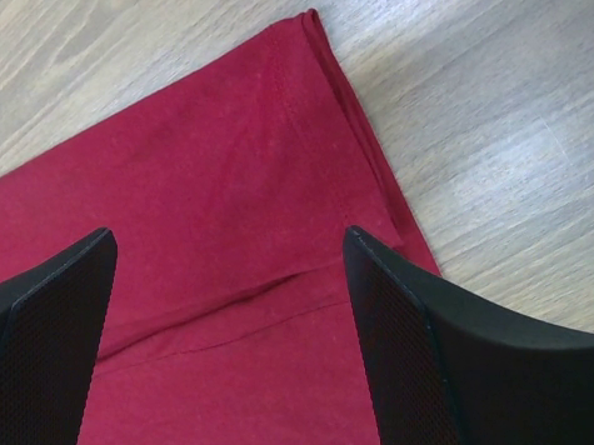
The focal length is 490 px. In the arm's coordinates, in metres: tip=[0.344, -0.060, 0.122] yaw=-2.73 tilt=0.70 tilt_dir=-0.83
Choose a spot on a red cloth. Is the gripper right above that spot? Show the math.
Red cloth: pixel (226, 181)
Where the gripper would land: (288, 169)
Offset right in the image ≈ -0.032 m
Offset up in the image ≈ -0.009 m
Image right, in the arm's axes = (cos(yaw), sin(yaw)) = (cos(-2.73), sin(-2.73)) = (-0.916, -0.400)
Image up, in the arm's axes = (-sin(yaw), cos(yaw)) = (0.400, -0.916)
Move = offset right × image right + offset up × image up = -0.032 × (-0.916, -0.400) + (-0.009) × (0.400, -0.916) = (0.026, 0.021) m
Goal = tip + move = (0.344, -0.060) + (0.026, 0.021) = (0.370, -0.039) m
Length of the move = √(0.026² + 0.021²) = 0.033 m
Lined up (within 0.02 m)? 0.033 ≥ 0.02, so no
